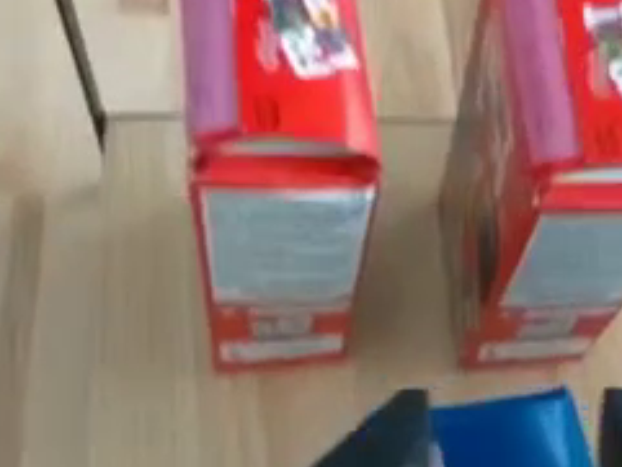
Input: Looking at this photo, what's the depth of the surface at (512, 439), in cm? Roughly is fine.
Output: 15cm
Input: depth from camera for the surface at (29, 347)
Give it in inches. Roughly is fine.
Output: 13in
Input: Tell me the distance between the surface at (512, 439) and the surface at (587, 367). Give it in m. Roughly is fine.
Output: 0.15m
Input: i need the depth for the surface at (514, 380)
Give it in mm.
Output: 279mm
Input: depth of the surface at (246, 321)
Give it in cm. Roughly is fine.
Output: 24cm
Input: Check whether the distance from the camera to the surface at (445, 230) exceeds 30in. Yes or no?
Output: no
